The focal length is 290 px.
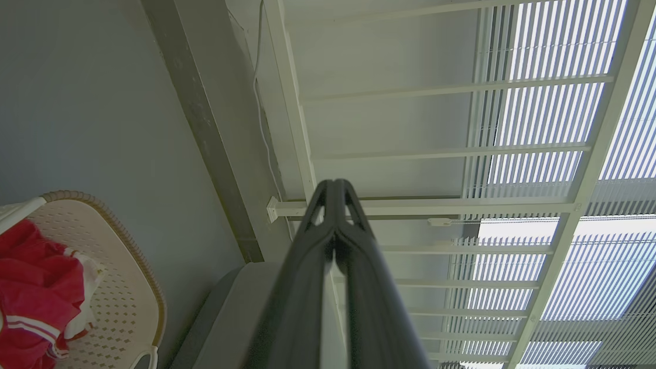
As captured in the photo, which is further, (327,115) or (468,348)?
(468,348)

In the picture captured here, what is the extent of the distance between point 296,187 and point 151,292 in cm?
77.7

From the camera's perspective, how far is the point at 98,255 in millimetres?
390

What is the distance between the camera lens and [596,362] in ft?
4.650

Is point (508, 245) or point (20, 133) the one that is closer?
point (20, 133)

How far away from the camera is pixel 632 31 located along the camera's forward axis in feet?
1.944

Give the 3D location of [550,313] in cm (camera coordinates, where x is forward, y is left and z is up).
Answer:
(126.7, -99.2, -57.8)

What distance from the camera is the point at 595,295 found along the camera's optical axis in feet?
3.879

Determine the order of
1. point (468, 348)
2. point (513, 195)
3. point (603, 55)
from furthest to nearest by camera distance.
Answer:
point (468, 348)
point (513, 195)
point (603, 55)

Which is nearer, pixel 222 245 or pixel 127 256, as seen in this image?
pixel 127 256

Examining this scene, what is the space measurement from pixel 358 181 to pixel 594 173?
70.9 centimetres

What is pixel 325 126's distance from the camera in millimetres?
1041

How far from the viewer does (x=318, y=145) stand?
3.550 feet

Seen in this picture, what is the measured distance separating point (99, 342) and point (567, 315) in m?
1.682

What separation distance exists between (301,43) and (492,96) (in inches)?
23.38

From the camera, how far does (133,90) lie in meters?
0.538

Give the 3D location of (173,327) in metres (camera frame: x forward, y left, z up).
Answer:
(0.625, 0.341, -0.317)

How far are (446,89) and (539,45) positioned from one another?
27.4cm

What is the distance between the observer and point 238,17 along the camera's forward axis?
0.807m

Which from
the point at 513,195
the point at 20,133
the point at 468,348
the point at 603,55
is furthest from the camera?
the point at 468,348

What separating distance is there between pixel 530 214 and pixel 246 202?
0.923 metres

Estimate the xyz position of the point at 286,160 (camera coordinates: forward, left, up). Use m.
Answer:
(1.120, 0.163, 0.097)

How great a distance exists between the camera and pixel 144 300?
0.431 meters
